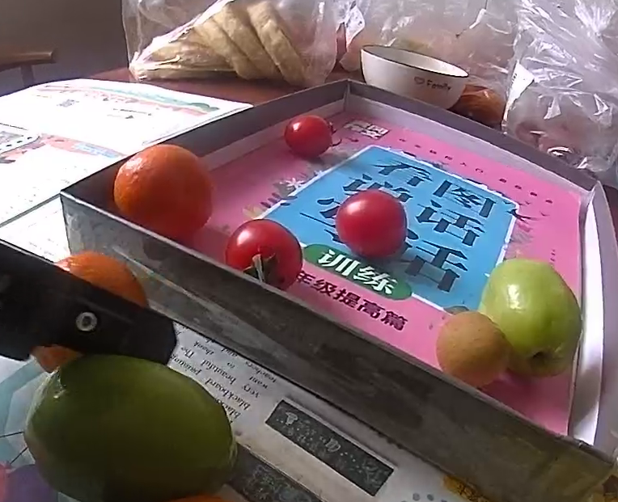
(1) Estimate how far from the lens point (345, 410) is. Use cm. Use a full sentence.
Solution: Point (345, 410) lies at roughly 16.0 cm from the camera.
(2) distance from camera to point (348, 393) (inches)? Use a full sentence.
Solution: Measured from the camera, point (348, 393) is 6.1 in away.
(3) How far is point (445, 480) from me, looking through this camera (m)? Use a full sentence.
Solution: Along the camera's viewing axis, point (445, 480) is 0.147 m out.
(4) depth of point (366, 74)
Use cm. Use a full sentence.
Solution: In camera coordinates, point (366, 74) has a depth of 50.3 cm.
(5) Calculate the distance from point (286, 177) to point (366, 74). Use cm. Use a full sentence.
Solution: As the crow flies, point (286, 177) to point (366, 74) is 26.9 cm.
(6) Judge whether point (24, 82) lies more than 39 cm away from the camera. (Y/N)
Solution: Y.
